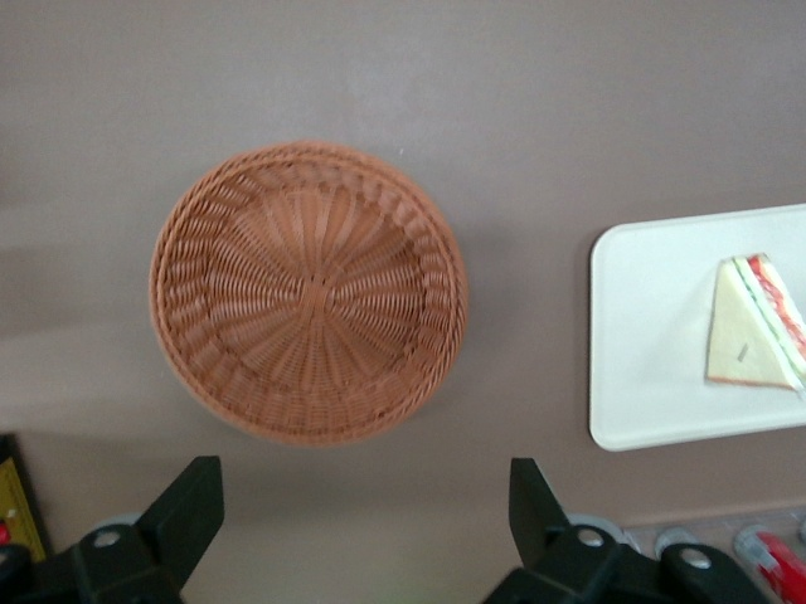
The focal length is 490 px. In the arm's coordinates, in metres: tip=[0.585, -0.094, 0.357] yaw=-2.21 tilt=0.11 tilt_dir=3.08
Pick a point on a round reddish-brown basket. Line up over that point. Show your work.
Round reddish-brown basket: at (309, 282)
Spot straight below the gripper: (371, 275)
Gap right in the image ≈ -0.063 m
Gap up in the image ≈ -0.007 m
Image right, in the arm's axes = (cos(yaw), sin(yaw)) = (cos(-2.21), sin(-2.21)) = (-0.597, -0.803)
Image up, in the arm's axes = (-sin(yaw), cos(yaw)) = (0.803, -0.597)
Move = gap right × image right + gap up × image up = -0.063 × (-0.597, -0.803) + (-0.007) × (0.803, -0.597) = (0.032, 0.055) m
Target = tip + move = (0.585, -0.094) + (0.032, 0.055) = (0.617, -0.039) m
Distance to move = √(0.032² + 0.055²) = 0.064 m
Lined up before the move (within 0.02 m)? 0.064 ≥ 0.02, so no
